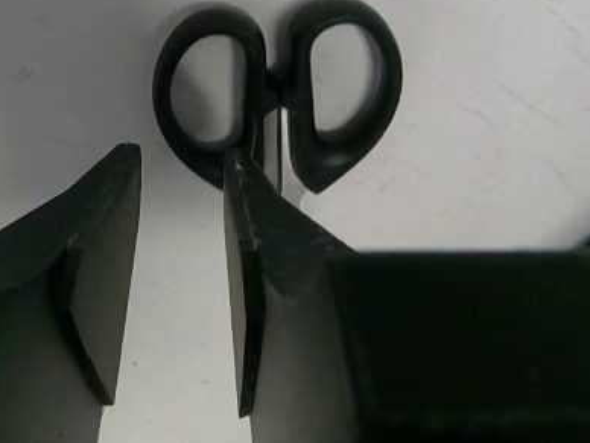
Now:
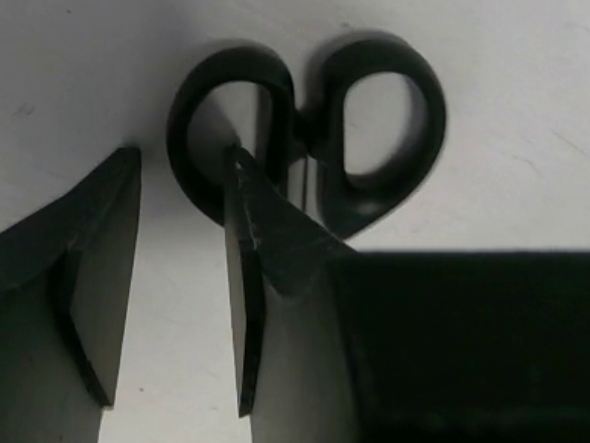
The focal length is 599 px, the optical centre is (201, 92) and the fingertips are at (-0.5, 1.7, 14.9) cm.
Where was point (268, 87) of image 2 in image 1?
[241, 41]
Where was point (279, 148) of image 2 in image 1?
[254, 101]
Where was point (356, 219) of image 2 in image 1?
[327, 171]
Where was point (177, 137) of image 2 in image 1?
[162, 95]
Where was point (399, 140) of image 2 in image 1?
[361, 95]
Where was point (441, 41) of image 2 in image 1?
[393, 0]
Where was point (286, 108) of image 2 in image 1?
[259, 67]
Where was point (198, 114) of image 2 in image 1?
[179, 70]
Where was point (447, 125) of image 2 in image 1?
[403, 80]
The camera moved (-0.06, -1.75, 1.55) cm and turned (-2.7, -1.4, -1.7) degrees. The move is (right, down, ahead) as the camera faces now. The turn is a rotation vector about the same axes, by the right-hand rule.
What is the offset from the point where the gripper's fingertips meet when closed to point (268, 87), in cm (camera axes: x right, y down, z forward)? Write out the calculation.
Same point in image 1: (241, 41)
Lens distortion: small
Corrected for the turn = (241, 41) rotated by (2.7, 1.4, 1.7) degrees = (258, 14)
Disparity in y = 14 - 87 = -73 px
Pixels from centre = 14 - 92 = -78 px
Depth = (focal length * move down - pixels from centre * move ahead) / disparity = (599 * (-1.75) - (-78) * 1.55) / (-73) = (-1048.25 - (-120.9)) / (-73) = -927.35 / (-73) = 12.7 cm
Right of the camera = (x - centre x) * depth / focal length = (268 - 201) * 12.7 / 599 = 1.4 cm
Down from the camera = (y - centre y) * depth / focal length = (87 - 92) * 12.7 / 599 = -0.1 cm
From the fingertips = (right, down, depth) - fingertips = (1.4, -0.1, 12.7) - (-0.5, 1.7, 14.9) = (1.9, -1.8, -2.2) cm
Between the fingers? no
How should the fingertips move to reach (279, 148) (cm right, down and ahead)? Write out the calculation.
Same point in image 1: (254, 101)
Lens distortion: small
Corrected for the turn = (254, 101) rotated by (2.7, 1.4, 1.7) degrees = (269, 75)
Disparity in y = 75 - 148 = -73 px
Pixels from centre = 75 - 92 = -17 px
Depth = (focal length * move down - pixels from centre * move ahead) / disparity = (599 * (-1.75) - (-17) * 1.55) / (-73) = (-1048.25 - (-26.35)) / (-73) = -1021.9 / (-73) = 14.0 cm
Right of the camera = (x - centre x) * depth / focal length = (279 - 201) * 14.0 / 599 = 1.8 cm
Down from the camera = (y - centre y) * depth / focal length = (148 - 92) * 14.0 / 599 = 1.3 cm
From the fingertips = (right, down, depth) - fingertips = (1.8, 1.3, 14.0) - (-0.5, 1.7, 14.9) = (2.3, -0.4, -0.9) cm
Between the fingers? maybe
